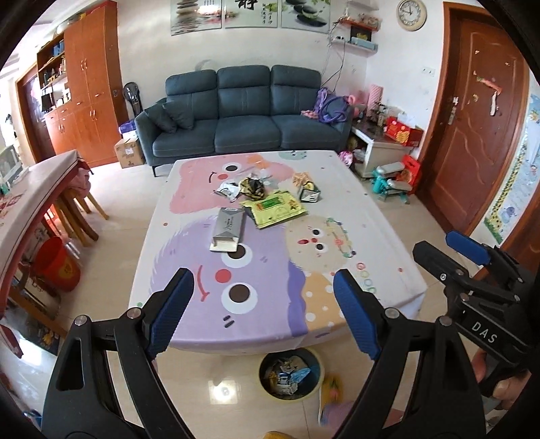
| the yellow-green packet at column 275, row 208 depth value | 21.3 inches. |
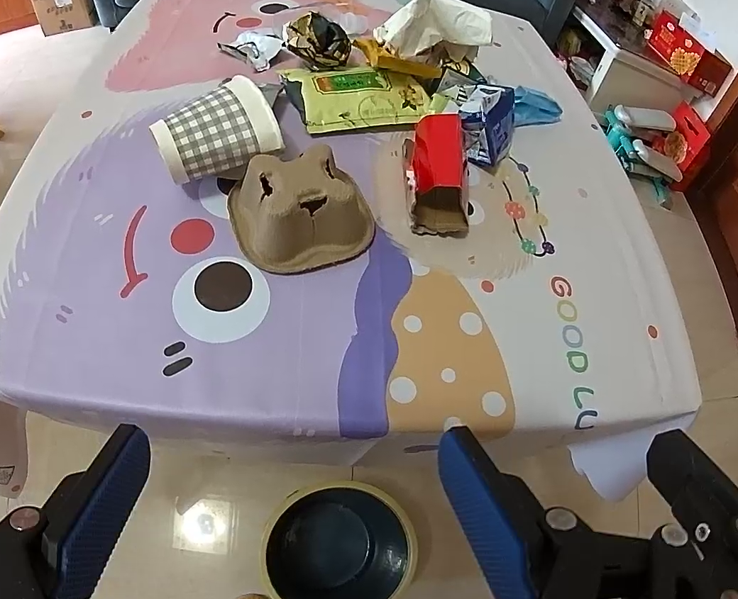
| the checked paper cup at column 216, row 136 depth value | 11.7 inches. |
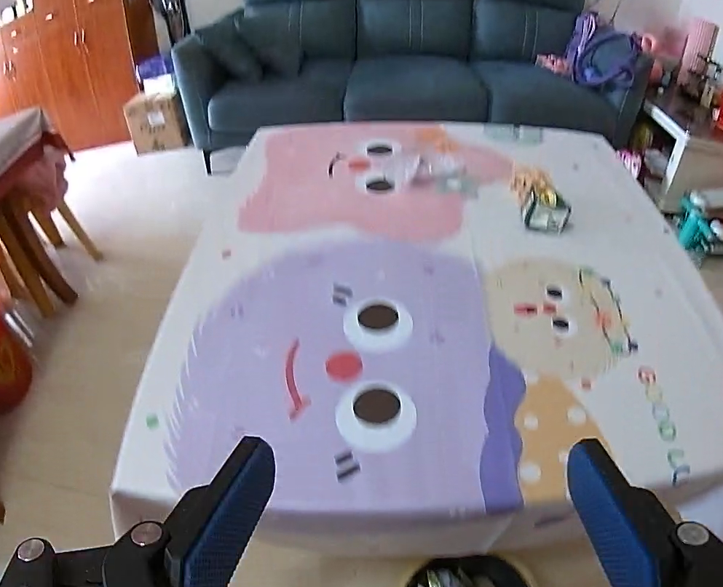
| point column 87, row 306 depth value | 60.2 inches. |
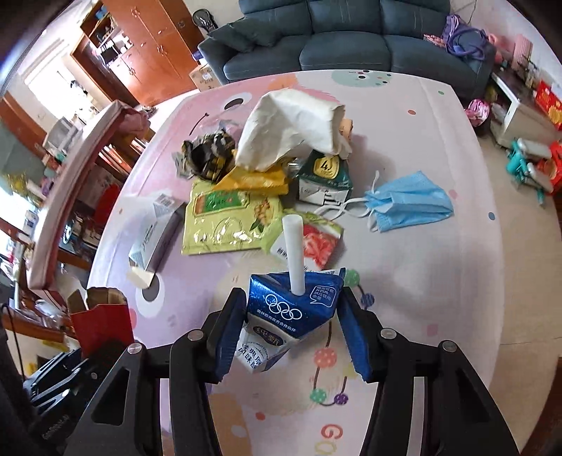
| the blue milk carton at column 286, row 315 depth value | 4.2 inches. |
